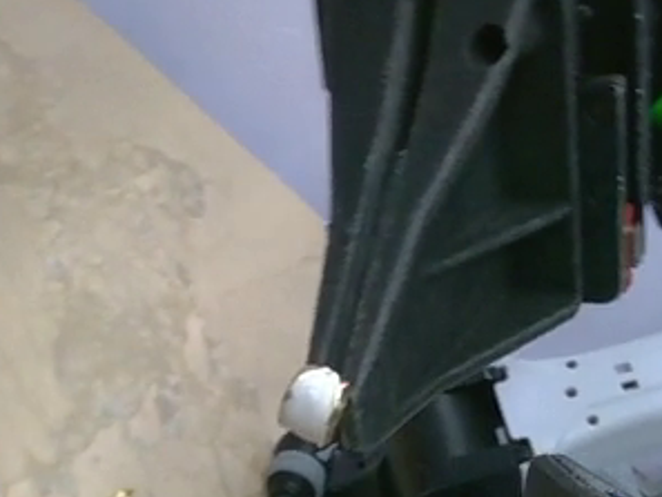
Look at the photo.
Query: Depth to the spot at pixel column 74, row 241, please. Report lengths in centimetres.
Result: It's about 61.7 cm away.
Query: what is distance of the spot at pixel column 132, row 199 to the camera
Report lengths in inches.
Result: It's 26.7 in away.
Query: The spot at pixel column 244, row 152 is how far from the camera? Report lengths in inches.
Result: It's roughly 31.3 in from the lens.
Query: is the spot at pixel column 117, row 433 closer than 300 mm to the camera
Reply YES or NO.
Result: NO
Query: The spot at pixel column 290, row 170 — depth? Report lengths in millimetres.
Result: Around 812 mm.
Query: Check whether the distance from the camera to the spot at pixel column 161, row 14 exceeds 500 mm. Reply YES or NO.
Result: YES
